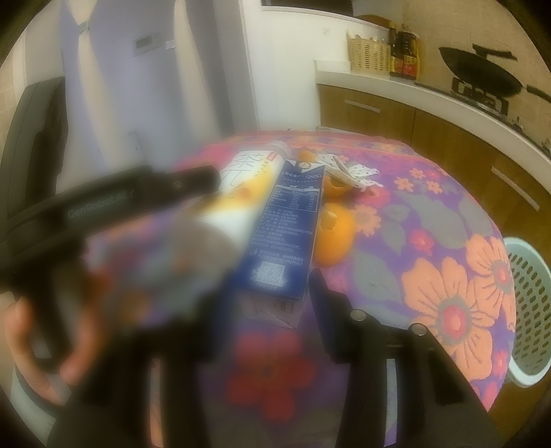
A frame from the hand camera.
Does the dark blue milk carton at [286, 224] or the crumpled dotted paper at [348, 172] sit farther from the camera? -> the crumpled dotted paper
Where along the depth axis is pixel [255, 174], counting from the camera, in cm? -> 17.5 cm
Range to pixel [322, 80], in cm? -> 59.5 cm
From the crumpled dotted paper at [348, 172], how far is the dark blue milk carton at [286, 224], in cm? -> 10.2 cm
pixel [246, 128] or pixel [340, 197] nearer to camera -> pixel [340, 197]
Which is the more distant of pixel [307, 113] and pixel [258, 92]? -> pixel [307, 113]
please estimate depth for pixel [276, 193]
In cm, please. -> 15.4 cm
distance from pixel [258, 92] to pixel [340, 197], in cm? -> 52.5 cm
